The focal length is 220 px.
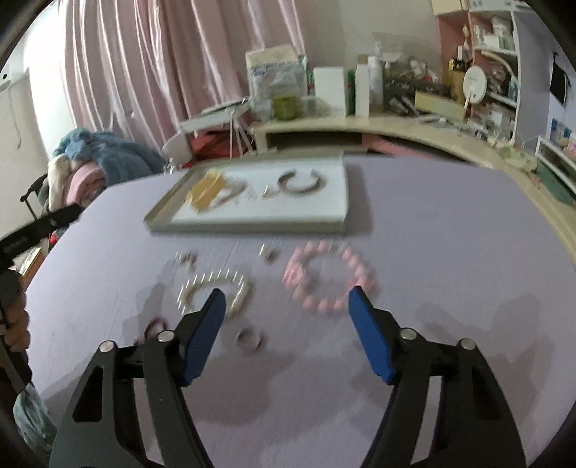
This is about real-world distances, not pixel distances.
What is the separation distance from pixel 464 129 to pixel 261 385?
3.066ft

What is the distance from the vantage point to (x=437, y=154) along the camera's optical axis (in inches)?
21.10

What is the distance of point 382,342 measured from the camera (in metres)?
0.07

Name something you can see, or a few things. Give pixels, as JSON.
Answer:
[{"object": "silver ring", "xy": [249, 338]}, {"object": "pink bead bracelet", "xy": [329, 275]}, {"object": "pearl bracelet", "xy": [242, 291]}]

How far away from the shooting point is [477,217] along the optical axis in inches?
9.14

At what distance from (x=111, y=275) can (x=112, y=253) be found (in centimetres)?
5.7

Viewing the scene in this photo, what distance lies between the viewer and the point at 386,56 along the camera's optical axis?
0.64m

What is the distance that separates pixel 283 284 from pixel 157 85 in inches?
48.41

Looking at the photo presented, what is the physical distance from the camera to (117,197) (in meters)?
0.48

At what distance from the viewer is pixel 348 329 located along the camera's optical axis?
168 millimetres

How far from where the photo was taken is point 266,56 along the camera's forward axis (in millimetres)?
664

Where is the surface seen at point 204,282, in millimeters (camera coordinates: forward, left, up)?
(225, 89, -53)

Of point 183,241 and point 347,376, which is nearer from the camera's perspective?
point 347,376

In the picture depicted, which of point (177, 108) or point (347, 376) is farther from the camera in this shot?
point (177, 108)

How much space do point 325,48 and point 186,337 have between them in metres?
1.15

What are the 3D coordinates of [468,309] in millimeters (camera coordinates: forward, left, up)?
(150, -174, -72)

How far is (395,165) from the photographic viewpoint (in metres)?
0.36

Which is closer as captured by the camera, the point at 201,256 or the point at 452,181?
the point at 201,256
